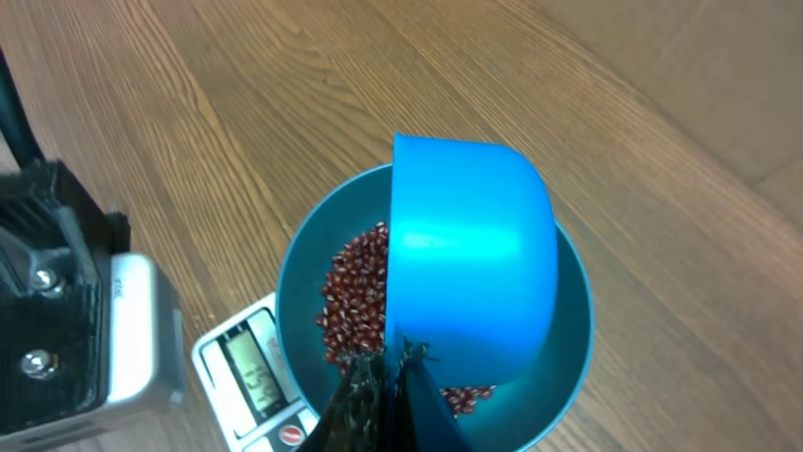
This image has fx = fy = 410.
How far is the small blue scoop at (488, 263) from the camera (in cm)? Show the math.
True size ~ 4.3 cm
Endpoints: (389, 259), (556, 266)
Size in pixels = sqrt((556 - 389)**2 + (266 - 259)**2) = 167 px
Distance from the camera = focal length * true size / size in pixels = 410 * 4.3 / 167 = 10.6 cm
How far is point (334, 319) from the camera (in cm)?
25.3
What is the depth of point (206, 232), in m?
0.334
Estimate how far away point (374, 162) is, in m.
0.370
